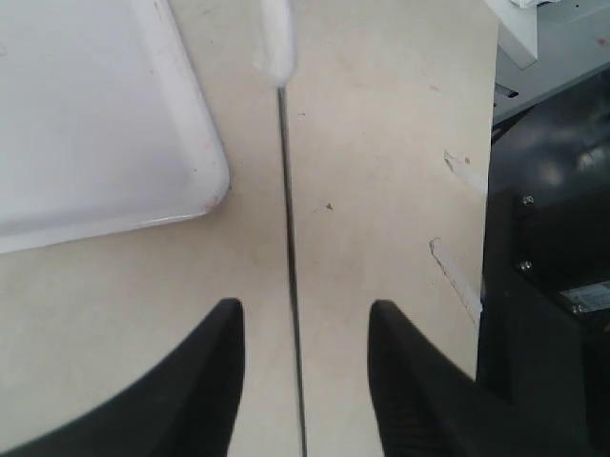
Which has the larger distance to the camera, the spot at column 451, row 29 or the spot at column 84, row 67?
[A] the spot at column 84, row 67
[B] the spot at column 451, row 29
[B] the spot at column 451, row 29
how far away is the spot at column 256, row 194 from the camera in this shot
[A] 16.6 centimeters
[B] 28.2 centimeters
[B] 28.2 centimeters
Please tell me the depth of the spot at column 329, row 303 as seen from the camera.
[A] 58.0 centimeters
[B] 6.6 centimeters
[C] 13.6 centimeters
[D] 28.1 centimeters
[D] 28.1 centimeters
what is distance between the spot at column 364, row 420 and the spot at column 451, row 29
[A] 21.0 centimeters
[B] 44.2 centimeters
[B] 44.2 centimeters
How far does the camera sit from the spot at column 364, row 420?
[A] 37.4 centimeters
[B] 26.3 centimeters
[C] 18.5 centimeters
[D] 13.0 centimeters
[B] 26.3 centimeters
